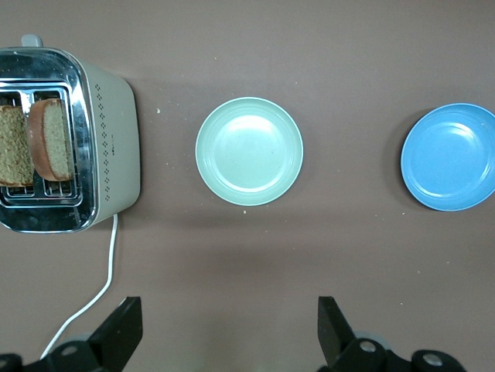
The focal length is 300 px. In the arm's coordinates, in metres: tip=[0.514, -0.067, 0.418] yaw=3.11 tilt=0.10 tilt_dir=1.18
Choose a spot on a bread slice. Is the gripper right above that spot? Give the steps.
Bread slice: at (49, 136)
Going straight down, the gripper lands at: (252, 181)
Error right in the picture: about -0.241 m
Error up in the picture: about 0.094 m
Picture right, in the arm's axes = (cos(yaw), sin(yaw)) = (cos(3.11), sin(3.11)) = (-1.000, 0.032)
Picture up, in the arm's axes = (-sin(yaw), cos(yaw)) = (-0.032, -1.000)
Move = error right * picture right + error up * picture up = -0.241 * (-1.000, 0.032) + 0.094 * (-0.032, -1.000) = (0.238, -0.102) m
Goal = tip + move = (0.514, -0.067) + (0.238, -0.102) = (0.752, -0.169) m
Distance to move = sqrt(0.238^2 + (-0.102)^2) = 0.259 m
Lined up (within 0.02 m)? 0.259 >= 0.02, so no
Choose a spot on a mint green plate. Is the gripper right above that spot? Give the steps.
Mint green plate: at (250, 141)
Going straight down, the gripper lands at: (252, 181)
Error right in the picture: about -0.002 m
Error up in the picture: about 0.076 m
Picture right, in the arm's axes = (cos(yaw), sin(yaw)) = (cos(3.11), sin(3.11)) = (-1.000, 0.032)
Picture up, in the arm's axes = (-sin(yaw), cos(yaw)) = (-0.032, -1.000)
Move = error right * picture right + error up * picture up = -0.002 * (-1.000, 0.032) + 0.076 * (-0.032, -1.000) = (0.000, -0.076) m
Goal = tip + move = (0.514, -0.067) + (0.000, -0.076) = (0.514, -0.143) m
Distance to move = sqrt(0.000^2 + (-0.076)^2) = 0.076 m
Lined up (within 0.02 m)? 0.076 >= 0.02, so no
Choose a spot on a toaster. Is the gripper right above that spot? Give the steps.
Toaster: at (36, 73)
Going straight down, the gripper lands at: (252, 181)
Error right in the picture: about -0.270 m
Error up in the picture: about 0.175 m
Picture right, in the arm's axes = (cos(yaw), sin(yaw)) = (cos(3.11), sin(3.11)) = (-1.000, 0.032)
Picture up, in the arm's axes = (-sin(yaw), cos(yaw)) = (-0.032, -1.000)
Move = error right * picture right + error up * picture up = -0.270 * (-1.000, 0.032) + 0.175 * (-0.032, -1.000) = (0.264, -0.184) m
Goal = tip + move = (0.514, -0.067) + (0.264, -0.184) = (0.778, -0.251) m
Distance to move = sqrt(0.264^2 + (-0.184)^2) = 0.322 m
Lined up (within 0.02 m)? 0.322 >= 0.02, so no
